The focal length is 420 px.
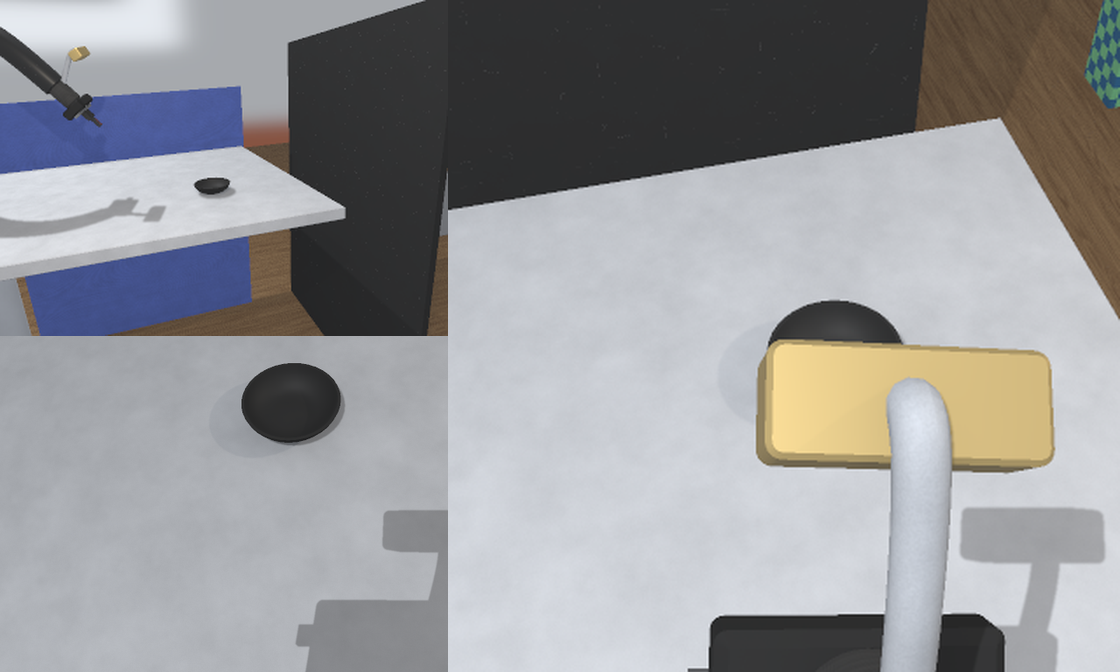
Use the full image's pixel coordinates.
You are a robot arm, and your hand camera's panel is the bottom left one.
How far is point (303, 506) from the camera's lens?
0.409m

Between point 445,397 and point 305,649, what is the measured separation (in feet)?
0.973

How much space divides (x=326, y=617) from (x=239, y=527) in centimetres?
11.4

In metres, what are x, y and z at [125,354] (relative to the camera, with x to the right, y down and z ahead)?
(-0.126, -0.191, 0.544)

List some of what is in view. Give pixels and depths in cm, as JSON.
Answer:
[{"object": "bowl", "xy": [291, 402], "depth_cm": 46.3}]

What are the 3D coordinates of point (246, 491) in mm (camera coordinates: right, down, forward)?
(22, -13, 427)

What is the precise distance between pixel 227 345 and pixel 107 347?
0.526 ft

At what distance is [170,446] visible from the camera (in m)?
0.467

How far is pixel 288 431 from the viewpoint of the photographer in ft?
1.465

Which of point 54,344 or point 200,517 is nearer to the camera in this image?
point 200,517

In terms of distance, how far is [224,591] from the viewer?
38.3 centimetres

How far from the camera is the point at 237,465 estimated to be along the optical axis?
442mm

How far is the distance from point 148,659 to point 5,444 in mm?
315

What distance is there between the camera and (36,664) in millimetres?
380

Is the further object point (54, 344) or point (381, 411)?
point (54, 344)

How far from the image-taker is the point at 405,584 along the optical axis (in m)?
0.362

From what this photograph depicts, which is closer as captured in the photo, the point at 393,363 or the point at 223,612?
the point at 223,612

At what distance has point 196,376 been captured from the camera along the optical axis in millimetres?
508
